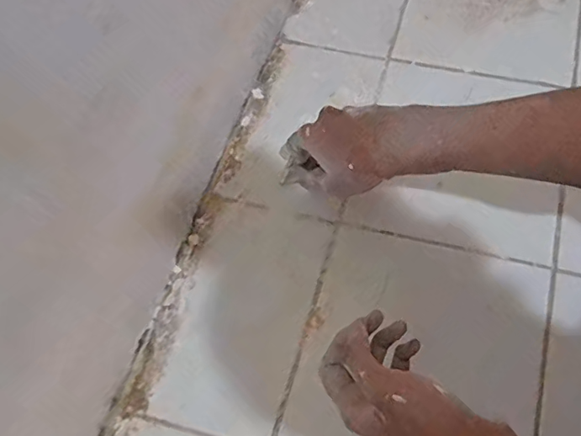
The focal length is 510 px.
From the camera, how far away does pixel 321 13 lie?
582mm

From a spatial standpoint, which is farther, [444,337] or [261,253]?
[261,253]

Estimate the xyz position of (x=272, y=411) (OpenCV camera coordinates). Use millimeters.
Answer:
(-12, 157, 434)

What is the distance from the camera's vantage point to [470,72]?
0.51 m

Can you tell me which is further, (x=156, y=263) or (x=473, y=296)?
(x=156, y=263)

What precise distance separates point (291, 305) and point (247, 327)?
0.04 meters

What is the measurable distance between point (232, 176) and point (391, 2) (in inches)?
10.78

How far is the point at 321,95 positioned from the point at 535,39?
9.69 inches

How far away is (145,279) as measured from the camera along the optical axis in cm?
52.6

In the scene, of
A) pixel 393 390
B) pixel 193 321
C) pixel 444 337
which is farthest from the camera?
pixel 193 321

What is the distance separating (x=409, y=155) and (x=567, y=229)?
19.9 centimetres

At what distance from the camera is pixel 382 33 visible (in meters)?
0.56

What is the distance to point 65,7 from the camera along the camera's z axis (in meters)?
0.54

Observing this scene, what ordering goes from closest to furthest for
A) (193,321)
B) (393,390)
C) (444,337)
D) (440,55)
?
(393,390) → (444,337) → (193,321) → (440,55)

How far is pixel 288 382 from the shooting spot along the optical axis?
1.440ft

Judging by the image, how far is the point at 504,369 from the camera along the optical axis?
0.41 meters

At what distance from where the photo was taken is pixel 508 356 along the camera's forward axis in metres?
0.41

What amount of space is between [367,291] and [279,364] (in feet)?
0.32

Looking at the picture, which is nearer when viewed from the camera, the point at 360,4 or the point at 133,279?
the point at 133,279

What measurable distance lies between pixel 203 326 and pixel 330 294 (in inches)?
4.46

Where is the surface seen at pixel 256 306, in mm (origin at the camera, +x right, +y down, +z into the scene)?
(-27, 78, 469)

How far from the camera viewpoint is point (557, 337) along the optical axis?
0.41m

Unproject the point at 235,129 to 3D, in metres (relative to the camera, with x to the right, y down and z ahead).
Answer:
(-0.056, -0.094, 0.549)
